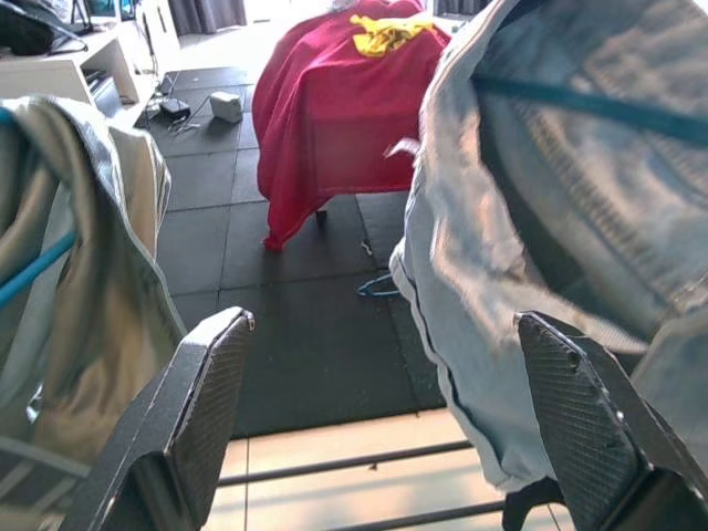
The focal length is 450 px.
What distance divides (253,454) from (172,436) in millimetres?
895

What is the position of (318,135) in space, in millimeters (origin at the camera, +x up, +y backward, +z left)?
(315, -1090, 96)

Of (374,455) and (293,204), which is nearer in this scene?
(374,455)

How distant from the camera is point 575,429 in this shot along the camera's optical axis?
83mm

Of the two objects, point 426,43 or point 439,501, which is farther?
point 426,43

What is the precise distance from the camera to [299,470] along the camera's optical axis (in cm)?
85.1

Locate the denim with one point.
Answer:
(552, 220)

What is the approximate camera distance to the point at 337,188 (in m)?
1.147

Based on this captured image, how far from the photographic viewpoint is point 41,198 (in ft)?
0.884

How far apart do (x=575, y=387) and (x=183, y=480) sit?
0.228 ft

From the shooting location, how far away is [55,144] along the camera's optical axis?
0.260 m

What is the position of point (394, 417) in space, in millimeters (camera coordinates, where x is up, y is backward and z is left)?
(-304, -913, -73)

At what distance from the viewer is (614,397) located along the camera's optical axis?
7.5 centimetres

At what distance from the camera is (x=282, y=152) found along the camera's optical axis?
1.127 meters

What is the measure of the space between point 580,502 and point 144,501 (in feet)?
0.239

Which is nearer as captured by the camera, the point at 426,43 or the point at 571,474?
the point at 571,474

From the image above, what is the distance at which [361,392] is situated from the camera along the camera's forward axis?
94.9cm

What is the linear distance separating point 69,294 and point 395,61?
102.6cm
